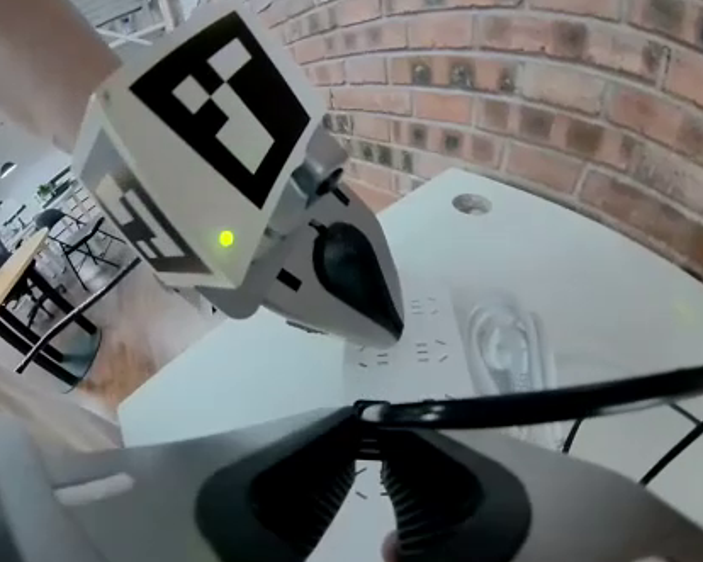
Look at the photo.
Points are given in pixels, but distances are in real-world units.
> How far does the point at (x=534, y=136) sit from the point at (x=381, y=264)? Reply in plain English.
Looks like 32.6 cm.
> Would you say the point at (x=447, y=367) is behind the point at (x=403, y=126), depth-wise, from the camera's view? Reply YES or NO.
NO
> The point at (x=211, y=391) vs the point at (x=386, y=282): is the first one nearer the camera? Reply YES or NO.
NO
> what is distance of the point at (x=381, y=264) to the camera
Reply in plain English.
I'd say 17.0 cm.
> How much distance separates the camera from the point at (x=534, y=136)? Reply in plain English.
About 28.2 cm from the camera.
> Estimate how far from the lens the point at (x=228, y=184) is. Reply in plain English.
Roughly 7.0 cm.
> How far is it from the point at (x=403, y=126) over to the point at (x=228, y=184)? Reply in plain English.
Just about 48.8 cm.
